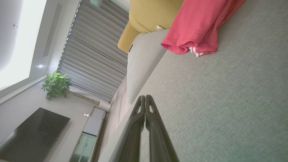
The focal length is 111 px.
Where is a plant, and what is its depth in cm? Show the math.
Position in the image: (55, 84)
Opposite edges: (50, 100), (61, 74)
Apparent size = sqrt((61 - 50)**2 + (100 - 74)**2) = 28 px
Real size ~ 80.0 cm
Depth = focal length * real size / apparent size = 111 * 80.0 / 28 = 317.1 cm
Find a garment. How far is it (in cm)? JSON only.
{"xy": [198, 24], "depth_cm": 19.8}
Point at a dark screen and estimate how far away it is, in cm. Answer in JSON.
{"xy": [29, 135], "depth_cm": 192.5}
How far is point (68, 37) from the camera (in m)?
3.292
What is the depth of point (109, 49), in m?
3.603
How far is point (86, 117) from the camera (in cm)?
314.5
